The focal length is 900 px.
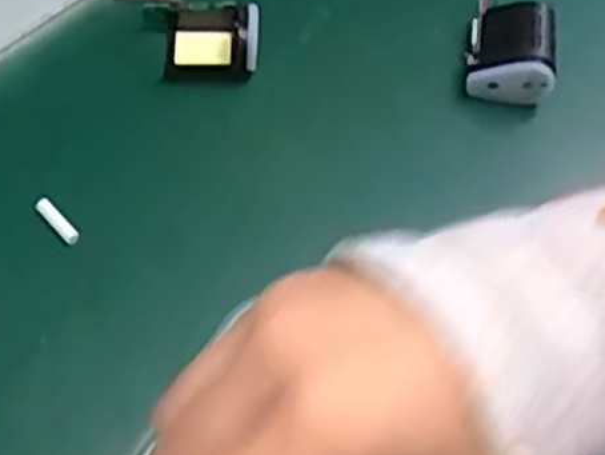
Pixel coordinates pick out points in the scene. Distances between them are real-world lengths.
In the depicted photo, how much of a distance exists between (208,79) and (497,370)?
0.24m

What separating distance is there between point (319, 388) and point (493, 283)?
48mm

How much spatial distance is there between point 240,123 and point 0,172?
106 mm

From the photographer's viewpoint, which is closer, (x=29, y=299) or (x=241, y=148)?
(x=29, y=299)

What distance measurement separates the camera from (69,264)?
13.74 inches

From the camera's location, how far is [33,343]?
1.073 ft

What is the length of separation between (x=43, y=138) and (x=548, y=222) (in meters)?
0.23

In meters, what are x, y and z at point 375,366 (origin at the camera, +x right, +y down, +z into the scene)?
(0.016, 0.030, 0.195)

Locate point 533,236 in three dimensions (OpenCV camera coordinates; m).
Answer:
(0.055, 0.002, 0.224)

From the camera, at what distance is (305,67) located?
0.42 meters

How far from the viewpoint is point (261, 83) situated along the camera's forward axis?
0.41m

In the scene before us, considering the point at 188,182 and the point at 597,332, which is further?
the point at 188,182

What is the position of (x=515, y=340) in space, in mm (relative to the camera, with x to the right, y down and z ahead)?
(46, 25, 200)

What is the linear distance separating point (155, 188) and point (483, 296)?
201 millimetres

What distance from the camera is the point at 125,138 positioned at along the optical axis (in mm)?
382

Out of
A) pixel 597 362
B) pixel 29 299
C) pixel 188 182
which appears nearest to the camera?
pixel 597 362

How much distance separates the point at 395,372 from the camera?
0.638ft

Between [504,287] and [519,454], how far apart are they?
3.7cm

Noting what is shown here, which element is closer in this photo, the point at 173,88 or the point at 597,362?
the point at 597,362

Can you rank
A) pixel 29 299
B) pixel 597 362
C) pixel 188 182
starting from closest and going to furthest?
pixel 597 362 → pixel 29 299 → pixel 188 182

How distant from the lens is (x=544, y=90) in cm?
40.1

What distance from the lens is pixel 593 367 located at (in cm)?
20.0

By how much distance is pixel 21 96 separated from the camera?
1.260ft
